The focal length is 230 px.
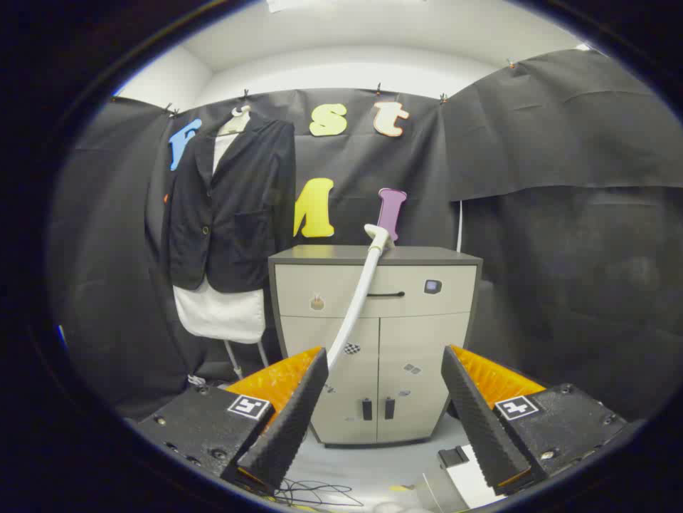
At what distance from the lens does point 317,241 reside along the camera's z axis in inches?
41.57

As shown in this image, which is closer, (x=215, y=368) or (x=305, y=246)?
(x=305, y=246)

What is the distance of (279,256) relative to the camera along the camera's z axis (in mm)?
538

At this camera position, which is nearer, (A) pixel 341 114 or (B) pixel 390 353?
(B) pixel 390 353

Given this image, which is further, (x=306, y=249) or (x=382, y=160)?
(x=382, y=160)

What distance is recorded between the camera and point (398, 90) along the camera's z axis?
3.218ft

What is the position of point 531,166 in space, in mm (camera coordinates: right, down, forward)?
(592, -357, 518)

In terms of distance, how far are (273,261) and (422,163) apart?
96.1 cm

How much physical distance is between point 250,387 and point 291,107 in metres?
1.35

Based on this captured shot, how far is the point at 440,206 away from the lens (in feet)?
3.48

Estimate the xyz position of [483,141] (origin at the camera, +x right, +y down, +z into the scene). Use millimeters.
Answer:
(556, -570, 728)

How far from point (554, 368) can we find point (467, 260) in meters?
0.59

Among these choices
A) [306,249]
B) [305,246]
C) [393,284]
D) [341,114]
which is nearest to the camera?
[393,284]

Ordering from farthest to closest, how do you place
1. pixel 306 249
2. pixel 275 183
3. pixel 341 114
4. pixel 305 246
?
pixel 341 114 > pixel 305 246 > pixel 306 249 > pixel 275 183

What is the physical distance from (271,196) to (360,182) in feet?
1.87

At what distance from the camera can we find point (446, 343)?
536 millimetres

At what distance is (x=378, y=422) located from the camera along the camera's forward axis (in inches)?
22.50

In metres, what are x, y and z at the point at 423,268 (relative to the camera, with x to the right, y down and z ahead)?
(0.189, 0.033, 0.514)

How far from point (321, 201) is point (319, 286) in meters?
0.61

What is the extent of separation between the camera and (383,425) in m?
0.57

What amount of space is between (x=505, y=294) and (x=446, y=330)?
16.79 inches

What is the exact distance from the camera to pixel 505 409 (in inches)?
2.02

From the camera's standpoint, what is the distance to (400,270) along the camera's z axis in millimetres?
515
